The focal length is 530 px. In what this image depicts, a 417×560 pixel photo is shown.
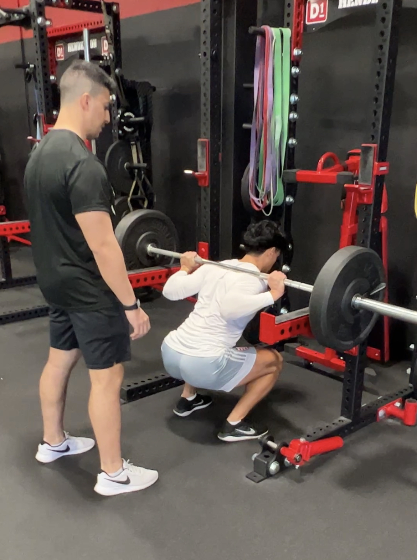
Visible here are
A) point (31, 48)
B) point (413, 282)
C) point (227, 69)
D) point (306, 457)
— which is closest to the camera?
point (306, 457)

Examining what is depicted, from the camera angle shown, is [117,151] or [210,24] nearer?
[210,24]

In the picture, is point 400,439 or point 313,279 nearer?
point 400,439

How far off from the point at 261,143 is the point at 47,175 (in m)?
1.41

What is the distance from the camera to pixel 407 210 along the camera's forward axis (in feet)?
10.2

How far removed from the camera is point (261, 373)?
2439 mm

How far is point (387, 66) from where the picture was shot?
6.81 ft

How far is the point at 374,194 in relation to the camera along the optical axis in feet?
7.25

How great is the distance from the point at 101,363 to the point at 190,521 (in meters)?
0.65

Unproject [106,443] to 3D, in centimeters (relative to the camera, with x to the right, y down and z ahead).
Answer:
(-38, 61, 200)

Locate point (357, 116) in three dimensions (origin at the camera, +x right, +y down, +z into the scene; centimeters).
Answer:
(89, -98, 321)

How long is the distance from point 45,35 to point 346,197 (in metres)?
2.44

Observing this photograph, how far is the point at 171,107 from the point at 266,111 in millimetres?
1786

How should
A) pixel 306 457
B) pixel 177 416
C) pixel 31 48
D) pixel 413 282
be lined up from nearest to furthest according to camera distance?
pixel 306 457 → pixel 177 416 → pixel 413 282 → pixel 31 48

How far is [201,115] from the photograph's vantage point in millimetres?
2633

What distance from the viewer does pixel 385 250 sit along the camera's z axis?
302 centimetres

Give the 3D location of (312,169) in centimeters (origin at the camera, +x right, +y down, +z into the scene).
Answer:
(69, -73, 355)

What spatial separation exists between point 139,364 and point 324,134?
1852 mm

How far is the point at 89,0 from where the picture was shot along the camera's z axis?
3.93 metres

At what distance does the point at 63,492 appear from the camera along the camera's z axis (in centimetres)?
207

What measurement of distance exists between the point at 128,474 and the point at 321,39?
273 centimetres

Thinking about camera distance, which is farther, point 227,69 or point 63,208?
point 227,69

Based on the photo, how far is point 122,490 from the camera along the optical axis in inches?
81.4
